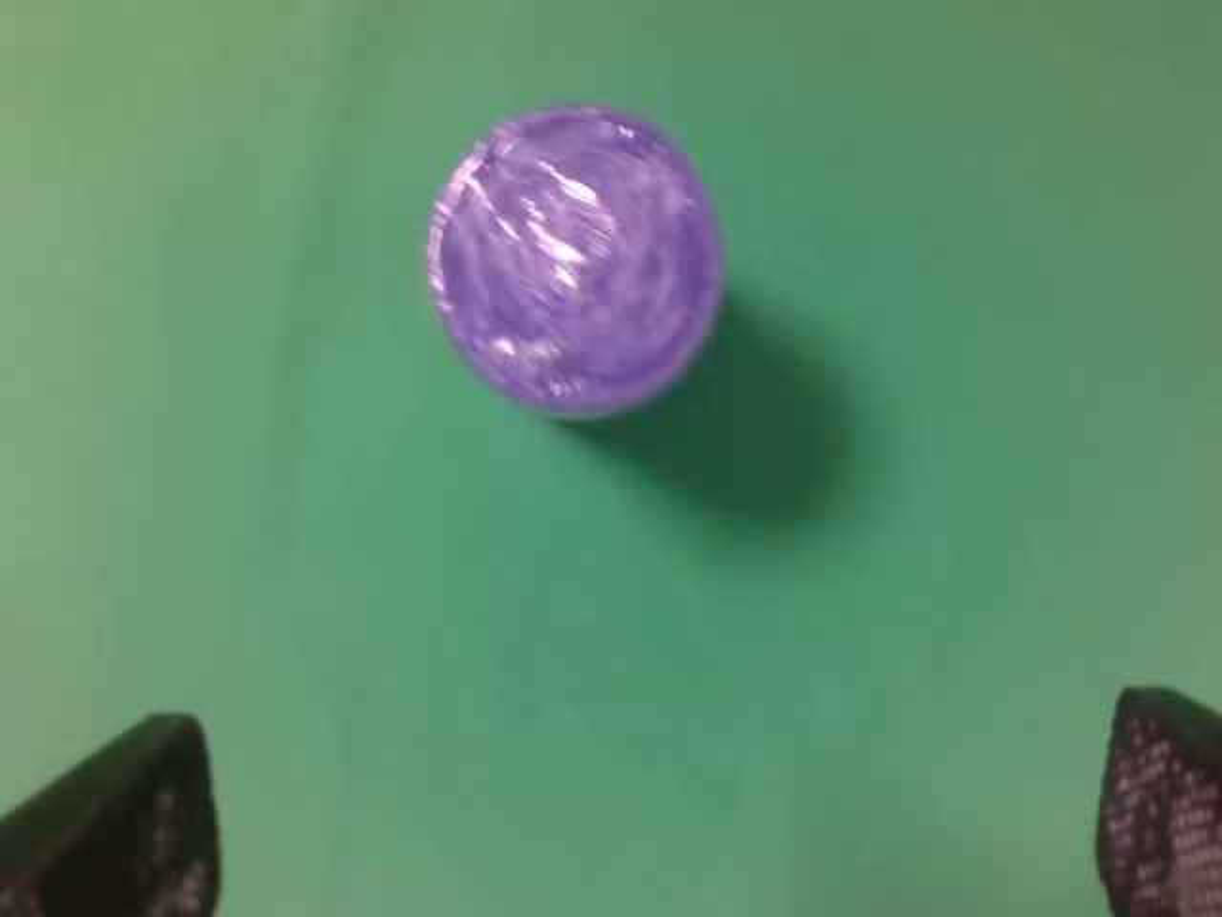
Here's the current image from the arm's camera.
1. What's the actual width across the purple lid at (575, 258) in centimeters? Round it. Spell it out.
six centimetres
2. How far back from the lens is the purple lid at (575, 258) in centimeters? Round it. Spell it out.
twenty-four centimetres
